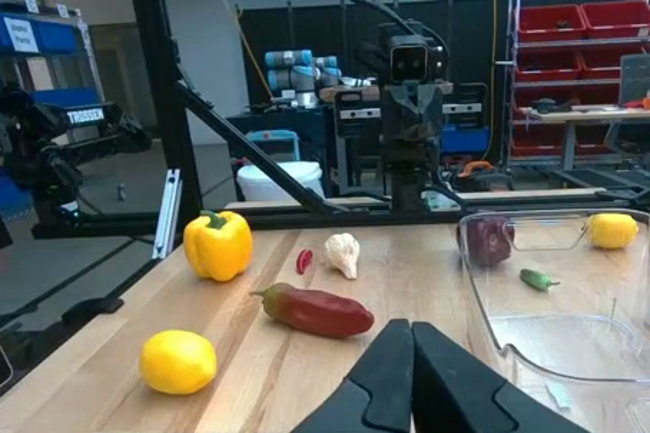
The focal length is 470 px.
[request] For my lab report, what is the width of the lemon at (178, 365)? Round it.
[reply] 6 centimeters.
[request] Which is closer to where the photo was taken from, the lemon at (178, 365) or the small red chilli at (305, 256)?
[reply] The lemon.
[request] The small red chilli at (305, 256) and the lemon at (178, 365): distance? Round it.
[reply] 29 centimeters.
